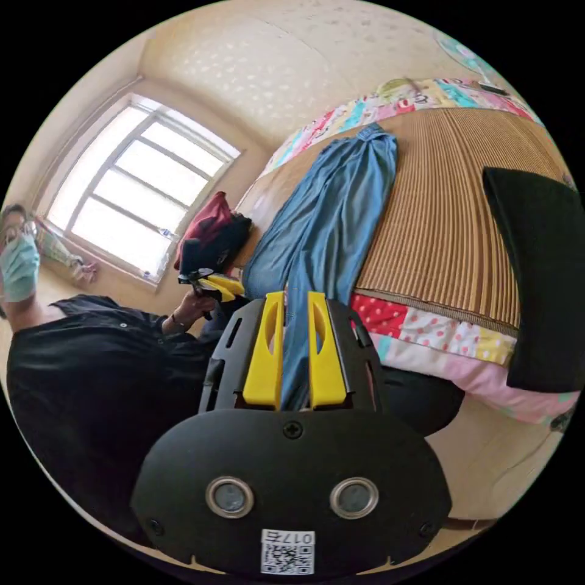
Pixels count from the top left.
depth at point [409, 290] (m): 0.274
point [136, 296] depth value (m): 1.677
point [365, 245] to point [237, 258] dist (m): 0.738
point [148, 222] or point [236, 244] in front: point [236, 244]
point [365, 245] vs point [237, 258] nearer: point [365, 245]
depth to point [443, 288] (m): 0.227
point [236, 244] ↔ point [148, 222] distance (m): 1.815
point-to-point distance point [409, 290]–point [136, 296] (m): 2.605
